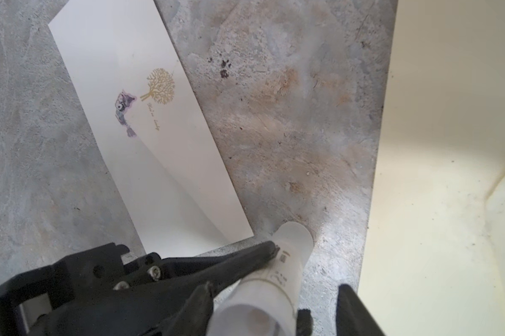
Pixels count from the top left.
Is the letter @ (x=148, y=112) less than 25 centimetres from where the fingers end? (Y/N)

Y

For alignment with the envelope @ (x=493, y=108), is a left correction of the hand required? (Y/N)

N

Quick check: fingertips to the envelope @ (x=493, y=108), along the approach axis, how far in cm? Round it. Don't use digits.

Six centimetres

